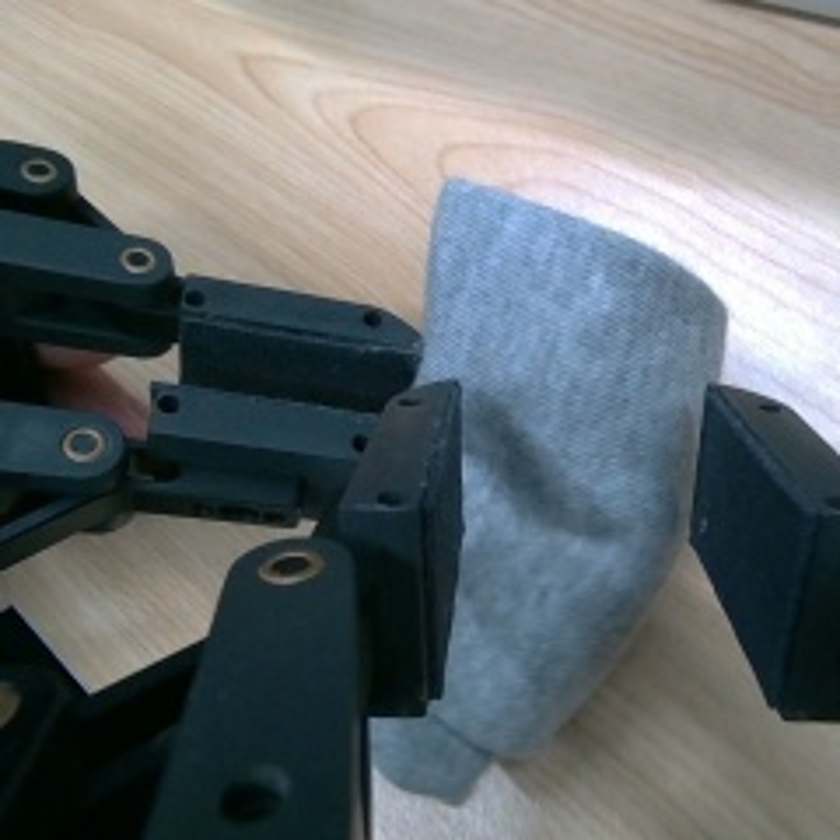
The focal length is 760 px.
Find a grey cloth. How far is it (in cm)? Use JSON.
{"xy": [572, 323], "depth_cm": 9.0}
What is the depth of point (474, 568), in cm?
9.7
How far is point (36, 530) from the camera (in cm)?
9.7
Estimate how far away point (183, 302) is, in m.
0.115
